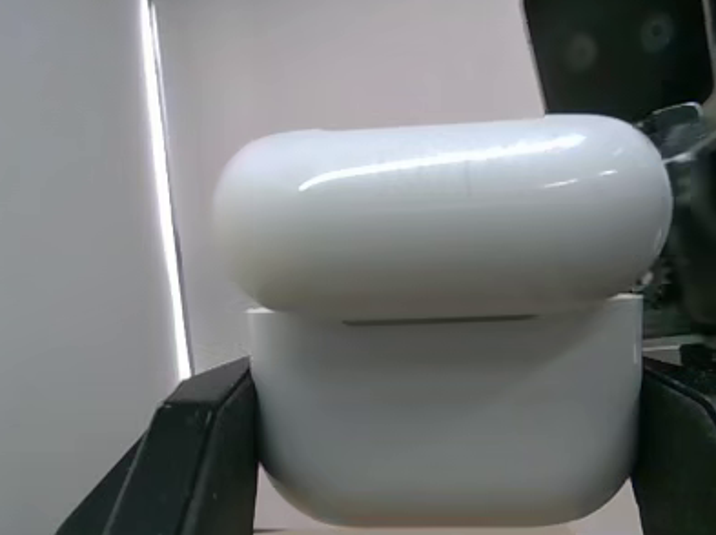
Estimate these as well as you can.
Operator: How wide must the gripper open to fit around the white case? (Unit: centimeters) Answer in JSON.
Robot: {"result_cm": 4.7}
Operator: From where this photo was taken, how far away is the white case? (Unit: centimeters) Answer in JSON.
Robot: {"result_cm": 8.8}
